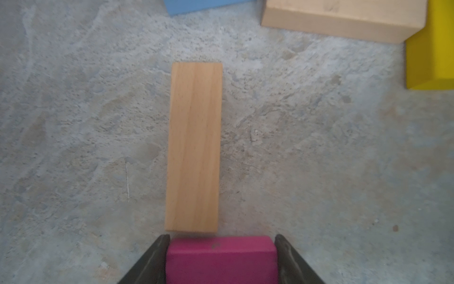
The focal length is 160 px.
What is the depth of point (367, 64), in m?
0.104
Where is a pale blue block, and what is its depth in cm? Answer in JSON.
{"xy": [174, 10], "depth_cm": 10.5}
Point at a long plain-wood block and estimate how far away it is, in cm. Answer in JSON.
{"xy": [196, 88], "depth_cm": 9.1}
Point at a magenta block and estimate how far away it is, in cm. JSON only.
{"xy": [232, 259], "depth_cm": 8.1}
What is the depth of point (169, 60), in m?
0.107
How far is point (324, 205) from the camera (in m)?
0.101
